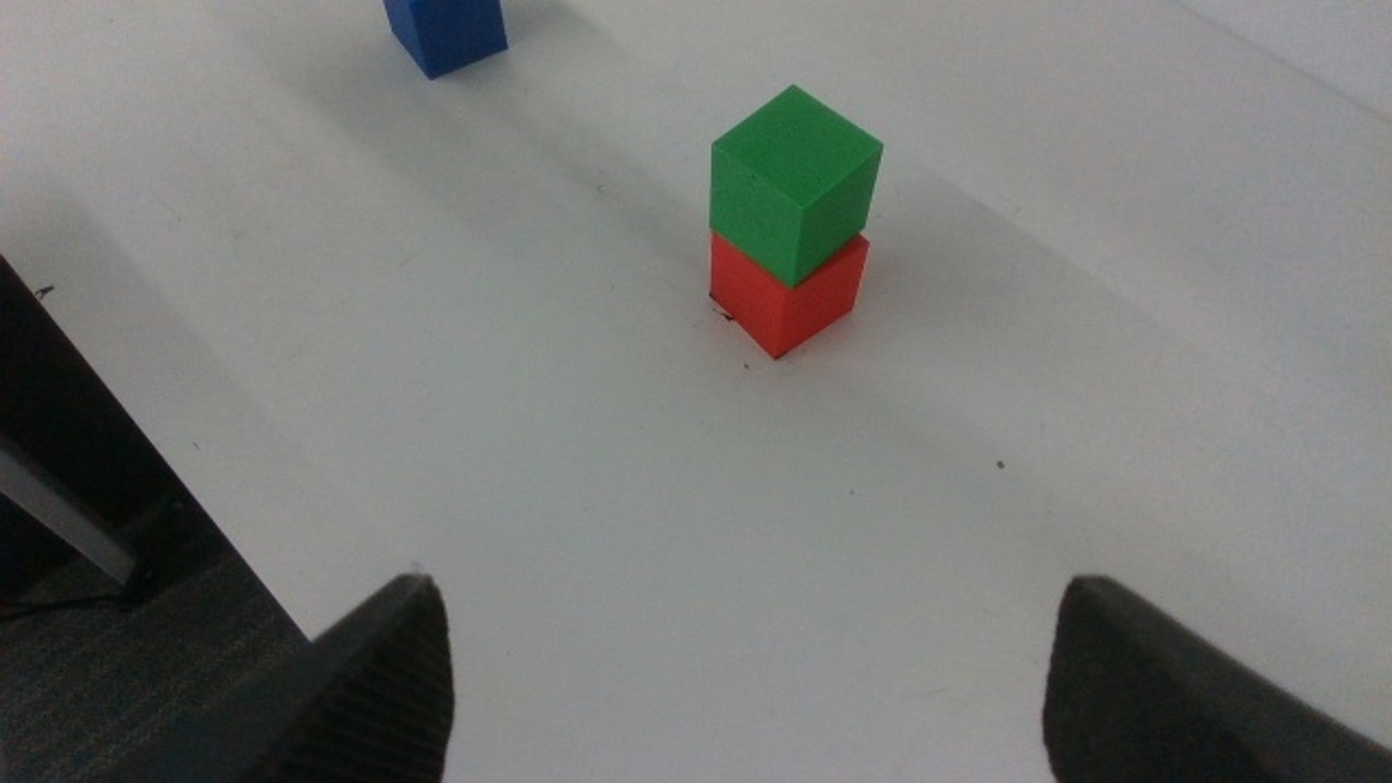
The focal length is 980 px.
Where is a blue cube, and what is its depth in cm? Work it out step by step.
Pixel: (451, 33)
Edges: (401, 39), (505, 39)
Span in the image = 505 - 401 = 104 px
Physical span ~ 5.7 cm
Distance from the camera = focal length * physical span / span in the image = 980 * 5.7 / 104 = 53.7 cm
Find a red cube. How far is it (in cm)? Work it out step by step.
Pixel: (779, 314)
Edges: (711, 295), (854, 297)
Span in the image = sqrt((854 - 711)**2 + (297 - 295)**2) = 143 px
Physical span ~ 6.8 cm
Distance from the camera = focal length * physical span / span in the image = 980 * 6.8 / 143 = 46.6 cm
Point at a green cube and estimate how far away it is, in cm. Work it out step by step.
Pixel: (794, 159)
Edges: (739, 250), (840, 116)
Span in the image = sqrt((840 - 739)**2 + (250 - 116)**2) = 168 px
Physical span ~ 6.8 cm
Distance from the camera = focal length * physical span / span in the image = 980 * 6.8 / 168 = 39.7 cm
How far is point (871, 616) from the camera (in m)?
0.401
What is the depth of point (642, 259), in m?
0.492
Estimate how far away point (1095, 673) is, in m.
0.106
